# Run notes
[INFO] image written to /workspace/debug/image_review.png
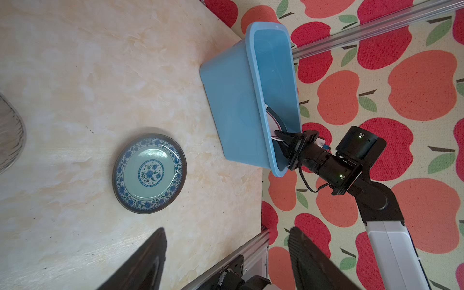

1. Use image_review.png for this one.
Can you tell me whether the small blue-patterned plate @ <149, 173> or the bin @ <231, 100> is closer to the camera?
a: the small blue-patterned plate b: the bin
a
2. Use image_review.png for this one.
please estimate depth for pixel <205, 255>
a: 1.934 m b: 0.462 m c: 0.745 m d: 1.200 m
b
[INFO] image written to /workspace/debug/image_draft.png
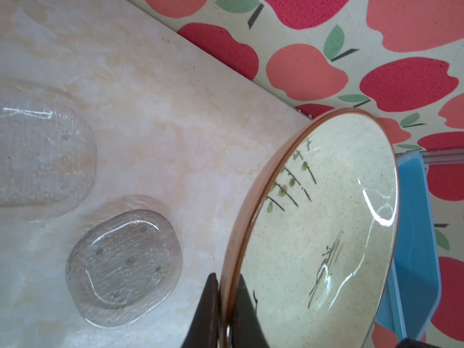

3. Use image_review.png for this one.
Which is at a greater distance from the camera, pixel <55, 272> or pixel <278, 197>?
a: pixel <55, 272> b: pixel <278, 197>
b
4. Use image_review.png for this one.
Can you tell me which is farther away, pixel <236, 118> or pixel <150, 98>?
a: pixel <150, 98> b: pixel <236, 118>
b
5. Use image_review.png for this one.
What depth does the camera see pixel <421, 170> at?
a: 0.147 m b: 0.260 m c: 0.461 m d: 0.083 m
c
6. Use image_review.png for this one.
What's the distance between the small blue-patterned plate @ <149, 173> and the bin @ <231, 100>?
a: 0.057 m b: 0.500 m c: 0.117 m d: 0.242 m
d
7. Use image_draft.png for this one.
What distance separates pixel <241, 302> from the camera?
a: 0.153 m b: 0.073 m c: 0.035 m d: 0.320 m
b
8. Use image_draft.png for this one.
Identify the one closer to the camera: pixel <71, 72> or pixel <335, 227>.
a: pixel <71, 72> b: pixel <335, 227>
b
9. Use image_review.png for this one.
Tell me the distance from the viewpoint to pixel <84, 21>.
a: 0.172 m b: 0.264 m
b
